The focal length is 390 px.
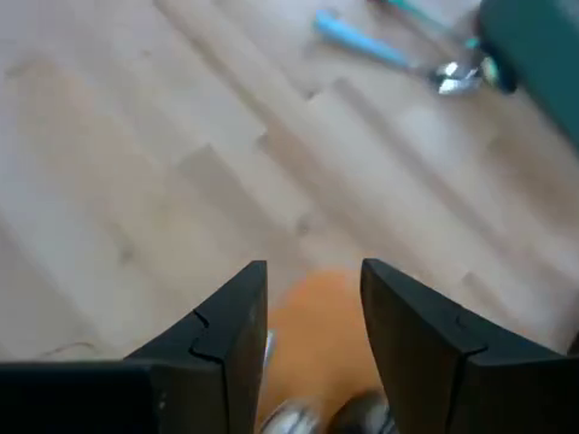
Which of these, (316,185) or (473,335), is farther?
(316,185)

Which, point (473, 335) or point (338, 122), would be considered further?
point (338, 122)

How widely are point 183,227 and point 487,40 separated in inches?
13.07

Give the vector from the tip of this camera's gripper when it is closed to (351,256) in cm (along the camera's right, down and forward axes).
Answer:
(3.6, 1.0, 17.8)

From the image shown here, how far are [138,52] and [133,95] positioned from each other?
1.53 inches

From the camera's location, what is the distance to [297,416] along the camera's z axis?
9.13 inches

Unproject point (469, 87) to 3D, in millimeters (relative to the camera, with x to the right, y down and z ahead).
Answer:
(157, -113, 342)

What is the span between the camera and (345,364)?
0.263 meters

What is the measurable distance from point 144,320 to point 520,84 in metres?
0.382

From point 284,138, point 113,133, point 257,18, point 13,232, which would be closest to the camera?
point 13,232

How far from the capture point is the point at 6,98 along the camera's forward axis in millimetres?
268

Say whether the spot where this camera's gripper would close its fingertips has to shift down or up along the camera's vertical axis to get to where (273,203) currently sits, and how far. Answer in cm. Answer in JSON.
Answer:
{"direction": "up", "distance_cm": 2.8}

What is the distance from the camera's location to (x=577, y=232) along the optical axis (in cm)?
33.5

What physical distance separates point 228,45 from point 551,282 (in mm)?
323

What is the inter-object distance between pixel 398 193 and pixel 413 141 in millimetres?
50

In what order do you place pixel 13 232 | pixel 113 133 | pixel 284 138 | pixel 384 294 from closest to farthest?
1. pixel 384 294
2. pixel 13 232
3. pixel 113 133
4. pixel 284 138

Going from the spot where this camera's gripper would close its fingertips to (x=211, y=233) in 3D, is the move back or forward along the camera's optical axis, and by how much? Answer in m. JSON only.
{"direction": "forward", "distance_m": 0.161}

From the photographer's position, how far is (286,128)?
1.007 feet

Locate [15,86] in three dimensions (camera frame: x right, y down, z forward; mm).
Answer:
(-193, -92, 272)

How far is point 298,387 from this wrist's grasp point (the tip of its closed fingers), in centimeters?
17.0

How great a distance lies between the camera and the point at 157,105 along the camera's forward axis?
290 mm

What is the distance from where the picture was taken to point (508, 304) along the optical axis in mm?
302

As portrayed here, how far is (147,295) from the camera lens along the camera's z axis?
250mm

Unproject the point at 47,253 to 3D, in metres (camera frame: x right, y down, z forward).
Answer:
(-0.153, 0.023, 0.245)

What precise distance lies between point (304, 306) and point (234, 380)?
207mm

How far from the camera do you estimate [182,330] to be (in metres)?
0.067

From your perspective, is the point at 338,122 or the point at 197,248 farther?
the point at 338,122
